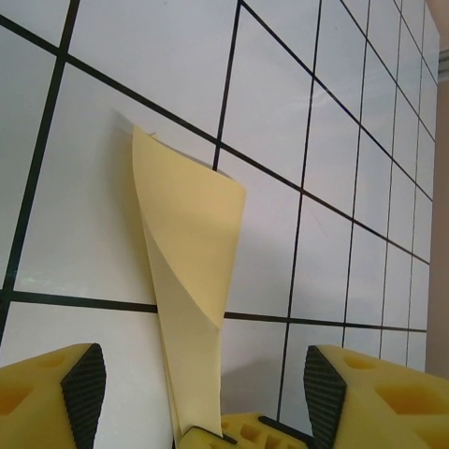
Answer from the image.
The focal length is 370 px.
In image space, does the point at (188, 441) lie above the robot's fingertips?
No.
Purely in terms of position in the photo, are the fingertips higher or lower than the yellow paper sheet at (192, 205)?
Lower.
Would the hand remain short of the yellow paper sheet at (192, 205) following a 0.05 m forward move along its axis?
Yes.
